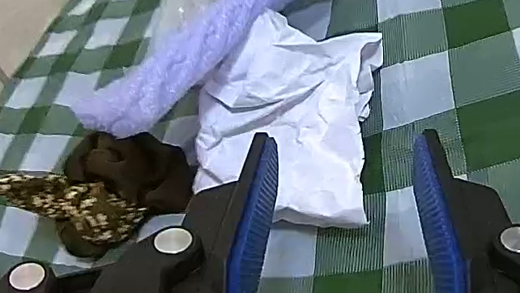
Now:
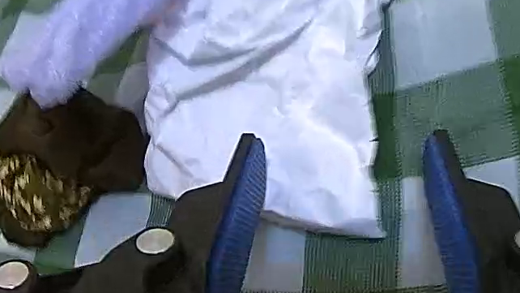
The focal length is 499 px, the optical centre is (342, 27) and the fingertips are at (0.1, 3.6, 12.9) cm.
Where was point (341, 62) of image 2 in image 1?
[342, 107]
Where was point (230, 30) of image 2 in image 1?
[263, 86]
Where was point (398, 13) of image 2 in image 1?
[386, 76]
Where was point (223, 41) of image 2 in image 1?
[258, 94]
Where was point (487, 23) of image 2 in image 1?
[449, 82]
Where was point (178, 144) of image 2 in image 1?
[220, 169]
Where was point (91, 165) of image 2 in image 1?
[149, 190]
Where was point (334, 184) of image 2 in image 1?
[334, 187]
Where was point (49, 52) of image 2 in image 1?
[140, 96]
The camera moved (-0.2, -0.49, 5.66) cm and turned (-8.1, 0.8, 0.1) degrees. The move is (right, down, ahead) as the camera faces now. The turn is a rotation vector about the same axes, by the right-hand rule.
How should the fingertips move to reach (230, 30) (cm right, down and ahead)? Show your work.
Same point in image 1: (263, 86)
Lens distortion: small
Without the rotation = (263, 86) rotated by (8.1, -0.8, -0.1) degrees = (256, 15)
Shift in x = 256 - 230 = 26 px
Pixels from centre = 256 - 342 = -86 px
Depth = (focal length * move right - pixels from centre * move ahead) / shift = (499 * (-0.2) - (-86) * 5.66) / 26 = (-99.8 - (-486.76)) / 26 = 386.96 / 26 = 14.9 cm
Right of the camera = (x - centre x) * depth / focal length = (230 - 342) * 14.9 / 499 = -3.3 cm
Down from the camera = (y - centre y) * depth / focal length = (30 - 27) * 14.9 / 499 = 0.1 cm
From the fingertips = (right, down, depth) - fingertips = (-3.3, 0.1, 14.9) - (0.1, 3.6, 12.9) = (-3.4, -3.5, 2.0) cm
Between the fingers? no
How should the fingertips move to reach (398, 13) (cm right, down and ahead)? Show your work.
Same point in image 1: (386, 76)
Lens distortion: small
Without the rotation = (386, 76) rotated by (8.1, -0.8, -0.1) degrees = (379, 5)
Shift in x = 379 - 398 = -19 px
Pixels from centre = 379 - 342 = 37 px
Depth = (focal length * move right - pixels from centre * move ahead) / shift = (499 * (-0.2) - 37 * 5.66) / (-19) = (-99.8 - 209.42) / (-19) = -309.22 / (-19) = 16.3 cm
Right of the camera = (x - centre x) * depth / focal length = (398 - 342) * 16.3 / 499 = 1.8 cm
Down from the camera = (y - centre y) * depth / focal length = (13 - 27) * 16.3 / 499 = -0.5 cm
From the fingertips = (right, down, depth) - fingertips = (1.8, -0.5, 16.3) - (0.1, 3.6, 12.9) = (1.7, -4.1, 3.4) cm
Between the fingers? no
